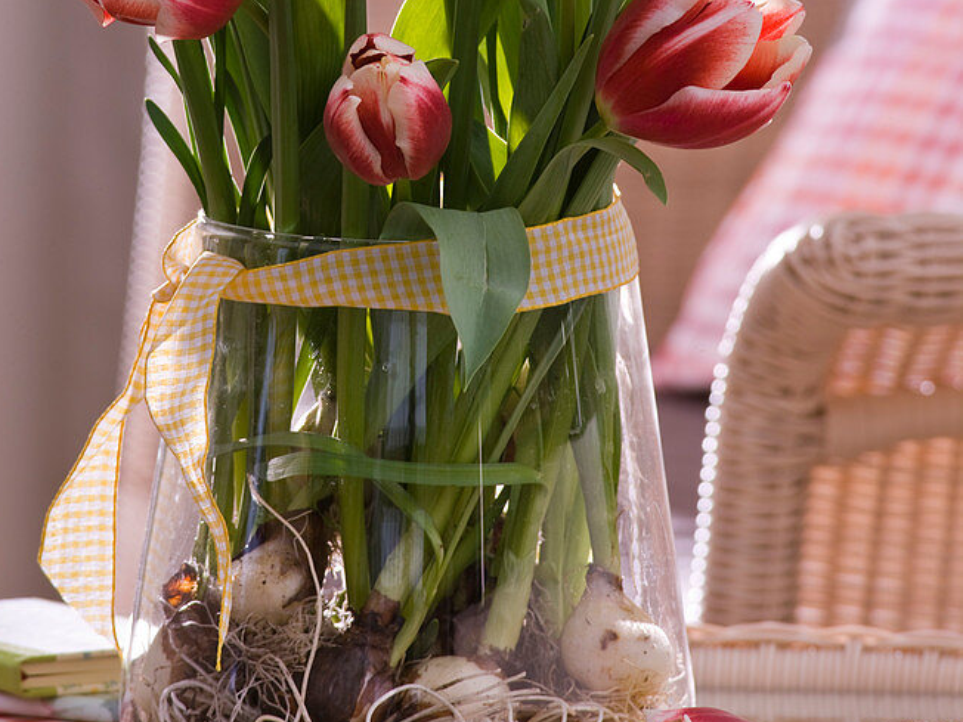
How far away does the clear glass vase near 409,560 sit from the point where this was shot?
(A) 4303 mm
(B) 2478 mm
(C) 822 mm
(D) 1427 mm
C
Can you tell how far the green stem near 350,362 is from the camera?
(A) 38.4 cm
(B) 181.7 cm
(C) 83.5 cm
C
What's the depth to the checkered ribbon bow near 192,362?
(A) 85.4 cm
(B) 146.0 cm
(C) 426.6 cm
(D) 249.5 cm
A
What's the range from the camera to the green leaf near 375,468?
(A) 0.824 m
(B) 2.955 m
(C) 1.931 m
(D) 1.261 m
A
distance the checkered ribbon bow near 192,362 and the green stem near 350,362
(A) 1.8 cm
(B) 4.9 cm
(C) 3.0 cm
B
